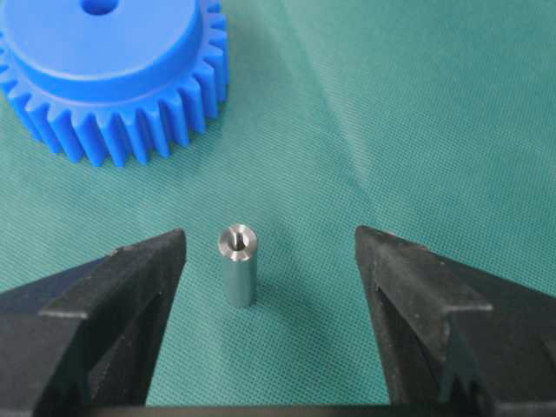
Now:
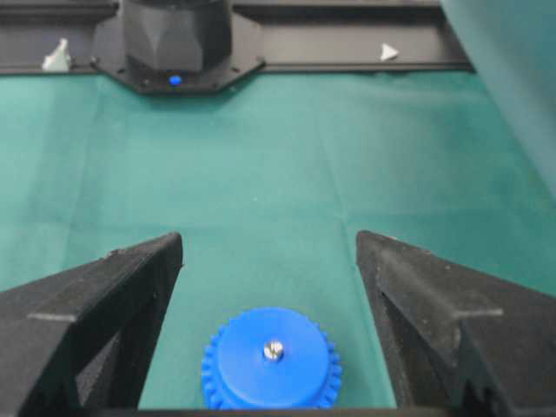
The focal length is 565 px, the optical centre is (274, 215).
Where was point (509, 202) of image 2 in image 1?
out of view
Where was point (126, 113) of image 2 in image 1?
out of view
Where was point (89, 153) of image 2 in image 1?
out of view
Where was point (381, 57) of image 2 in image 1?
out of view
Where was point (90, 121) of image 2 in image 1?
out of view
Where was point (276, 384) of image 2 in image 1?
[110, 45]
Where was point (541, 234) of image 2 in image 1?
out of view
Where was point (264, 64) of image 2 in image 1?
out of view
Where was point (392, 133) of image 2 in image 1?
out of view
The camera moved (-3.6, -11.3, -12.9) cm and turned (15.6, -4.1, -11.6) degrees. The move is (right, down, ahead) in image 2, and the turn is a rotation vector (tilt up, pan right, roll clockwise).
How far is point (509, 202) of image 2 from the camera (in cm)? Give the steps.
Match in image 1: out of view, so can't triangulate
Estimated depth ≈ 50.0 cm
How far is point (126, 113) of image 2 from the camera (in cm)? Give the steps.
Match in image 1: out of view, so can't triangulate
Estimated depth ≈ 55.1 cm
